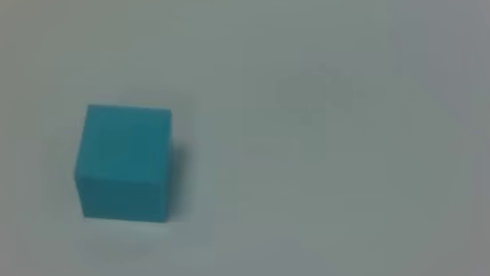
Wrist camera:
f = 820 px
* **the teal-blue cube at x=123, y=159 distance from viewpoint:** 37 cm
